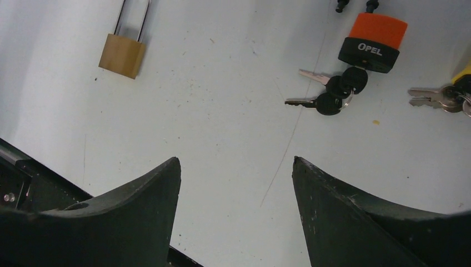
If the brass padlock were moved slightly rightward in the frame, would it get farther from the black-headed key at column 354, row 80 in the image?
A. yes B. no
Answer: B. no
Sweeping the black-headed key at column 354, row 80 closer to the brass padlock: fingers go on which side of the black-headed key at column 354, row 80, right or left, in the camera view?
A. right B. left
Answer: A. right
